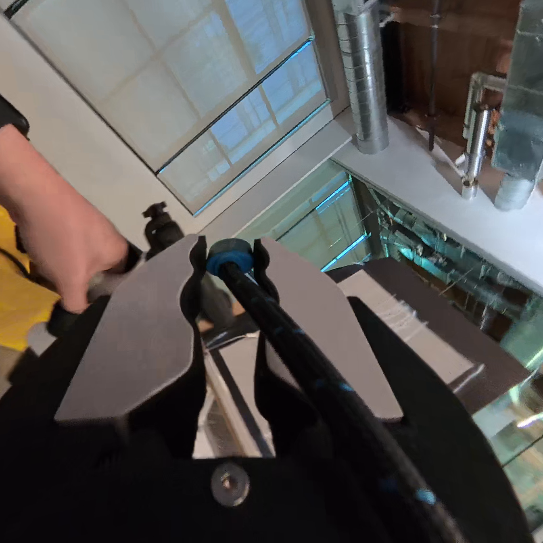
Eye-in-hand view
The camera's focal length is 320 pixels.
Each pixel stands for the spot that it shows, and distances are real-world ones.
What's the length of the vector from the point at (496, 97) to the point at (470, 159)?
0.44 m
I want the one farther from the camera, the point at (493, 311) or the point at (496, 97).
the point at (493, 311)
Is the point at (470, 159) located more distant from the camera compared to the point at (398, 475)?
yes
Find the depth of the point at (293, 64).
3.24 m
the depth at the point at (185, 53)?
2.60 m
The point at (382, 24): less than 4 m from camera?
yes
